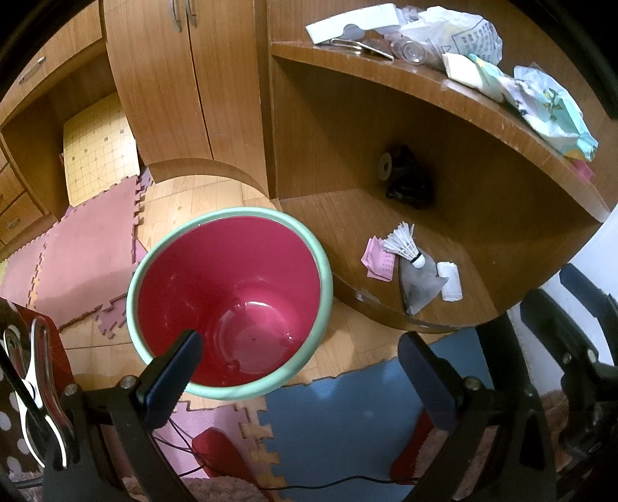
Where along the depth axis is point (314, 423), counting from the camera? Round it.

About 38cm.

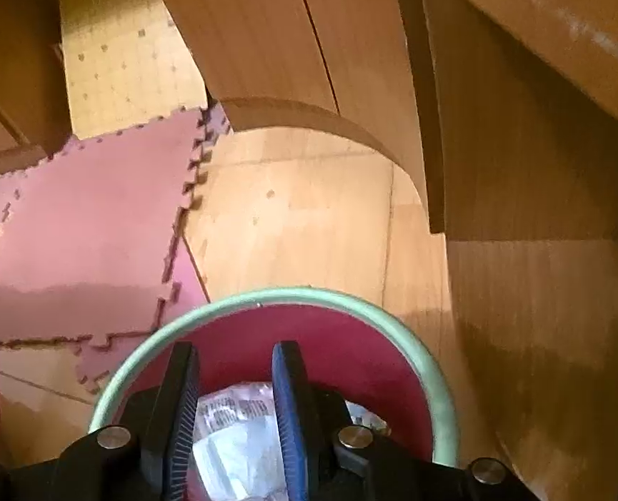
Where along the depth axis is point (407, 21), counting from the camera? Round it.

About 29cm.

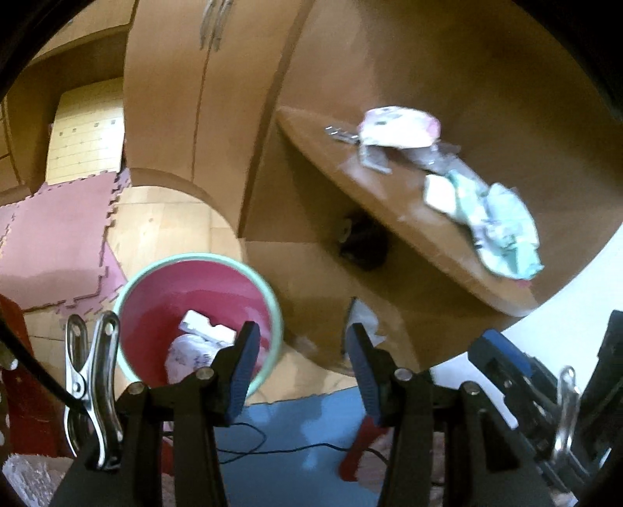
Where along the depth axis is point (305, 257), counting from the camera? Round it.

About 61cm.

